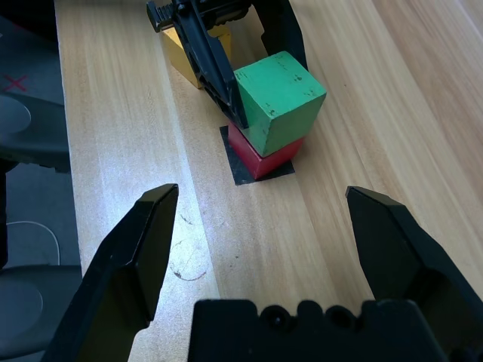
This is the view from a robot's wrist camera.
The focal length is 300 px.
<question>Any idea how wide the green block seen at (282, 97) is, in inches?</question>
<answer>1.8</answer>
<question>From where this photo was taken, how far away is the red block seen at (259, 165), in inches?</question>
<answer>8.1</answer>
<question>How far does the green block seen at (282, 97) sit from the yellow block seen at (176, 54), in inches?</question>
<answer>4.8</answer>
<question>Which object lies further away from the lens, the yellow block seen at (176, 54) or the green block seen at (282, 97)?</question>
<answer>yellow block</answer>
